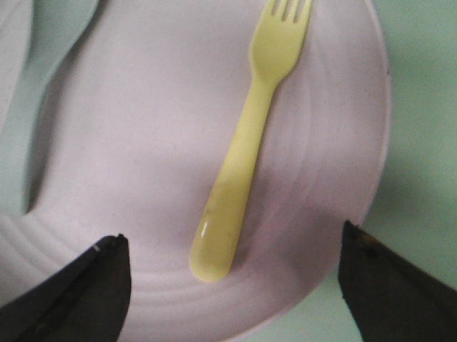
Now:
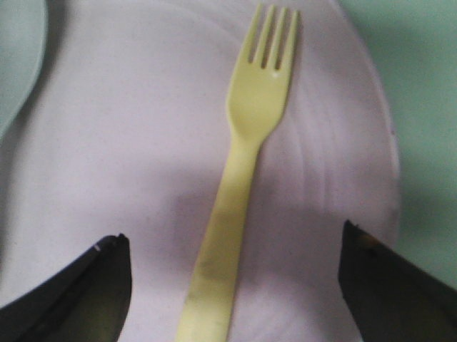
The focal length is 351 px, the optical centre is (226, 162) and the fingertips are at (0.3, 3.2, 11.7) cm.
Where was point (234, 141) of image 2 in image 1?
[254, 80]
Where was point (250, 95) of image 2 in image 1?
[270, 42]
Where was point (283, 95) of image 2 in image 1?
[298, 45]
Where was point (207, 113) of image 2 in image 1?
[232, 58]
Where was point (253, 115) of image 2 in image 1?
[271, 59]
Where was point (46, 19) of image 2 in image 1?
out of view
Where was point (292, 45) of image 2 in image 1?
[310, 3]
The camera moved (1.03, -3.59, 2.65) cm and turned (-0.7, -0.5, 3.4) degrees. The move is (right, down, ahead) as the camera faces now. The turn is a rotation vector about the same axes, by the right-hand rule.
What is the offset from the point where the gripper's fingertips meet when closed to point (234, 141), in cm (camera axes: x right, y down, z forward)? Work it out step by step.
Match in image 1: (254, 80)
Lens distortion: small
Corrected for the turn = (254, 80) rotated by (0.7, 0.5, -3.4) degrees = (252, 74)
Parallax in y = 74 - 141 = -67 px
Pixels from centre = 74 - 162 = -88 px
Depth = (focal length · move down - pixels from centre · move ahead) / parallax = (351 · (-3.59) - (-88) · 2.65) / (-67) = (-1260.09 - (-233.2)) / (-67) = -1026.89 / (-67) = 15.3 cm
Right of the camera = (x - centre x) · depth / focal length = (234 - 226) · 15.3 / 351 = 0.3 cm
Down from the camera = (y - centre y) · depth / focal length = (141 - 162) · 15.3 / 351 = -0.9 cm
Offset = (right, down, depth) - fingertips = (0.3, -0.9, 15.3) - (0.3, 3.2, 11.7) = (0.0, -4.1, 3.6) cm
Between the fingers? no
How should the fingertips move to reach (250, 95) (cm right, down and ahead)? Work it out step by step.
Match in image 1: (270, 42)
Lens distortion: small
Corrected for the turn = (270, 42) rotated by (0.7, 0.5, -3.4) degrees = (266, 35)
Parallax in y = 35 - 95 = -60 px
Pixels from centre = 35 - 162 = -127 px
Depth = (focal length · move down - pixels from centre · move ahead) / parallax = (351 · (-3.59) - (-127) · 2.65) / (-60) = (-1260.09 - (-336.55)) / (-60) = -923.54 / (-60) = 15.4 cm
Right of the camera = (x - centre x) · depth / focal length = (250 - 226) · 15.4 / 351 = 1.1 cm
Down from the camera = (y - centre y) · depth / focal length = (95 - 162) · 15.4 / 351 = -2.9 cm
Offset = (right, down, depth) - fingertips = (1.1, -2.9, 15.4) - (0.3, 3.2, 11.7) = (0.8, -6.1, 3.7) cm
Between the fingers? no
